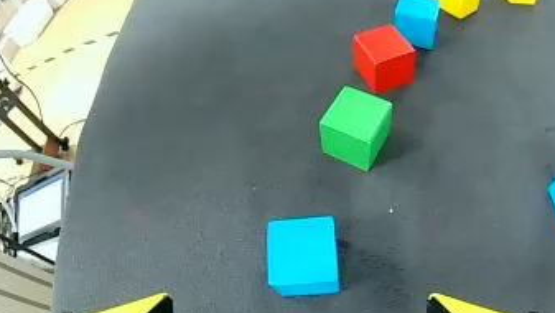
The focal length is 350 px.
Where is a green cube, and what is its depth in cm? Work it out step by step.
Position in the image: (358, 119)
Opposite edges: (341, 158), (369, 93)
Span in the image = √((369 - 341)² + (158 - 93)²) = 71 px
Real span ≈ 3.9 cm
Depth = focal length × real span / span in the image = 350 × 3.9 / 71 = 19.2 cm
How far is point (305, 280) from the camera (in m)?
0.14
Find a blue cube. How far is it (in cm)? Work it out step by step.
Position in the image: (303, 246)
Opposite edges: (267, 259), (336, 254)
Span in the image = √((336 - 267)² + (259 - 254)²) = 69 px
Real span ≈ 2.9 cm
Depth = focal length × real span / span in the image = 350 × 2.9 / 69 = 14.7 cm
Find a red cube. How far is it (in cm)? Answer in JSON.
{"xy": [384, 56], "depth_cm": 19.8}
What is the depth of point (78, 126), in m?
1.29
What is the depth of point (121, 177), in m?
0.21
